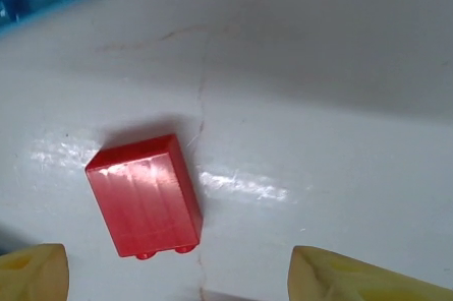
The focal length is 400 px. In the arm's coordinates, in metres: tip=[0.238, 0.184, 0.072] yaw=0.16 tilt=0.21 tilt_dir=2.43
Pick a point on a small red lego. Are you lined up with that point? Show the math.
Small red lego: pixel (145, 193)
Spot straight below the gripper: (200, 166)
Offset right in the picture: about -0.018 m
Offset up in the picture: about -0.005 m
Picture right, in the arm's axes = (cos(yaw), sin(yaw)) = (cos(0.16), sin(0.16)) = (0.987, 0.159)
Picture up, in the arm's axes = (-sin(yaw), cos(yaw)) = (-0.159, 0.987)
Move = offset right * picture right + offset up * picture up = -0.018 * (0.987, 0.159) + (-0.005) * (-0.159, 0.987) = (-0.017, -0.008) m
Target = tip + move = (0.238, 0.184) + (-0.017, -0.008) = (0.221, 0.176) m
Length of the move = sqrt((-0.017)^2 + (-0.008)^2) = 0.019 m
Lined up (within 0.02 m)? 0.019 < 0.02, so yes
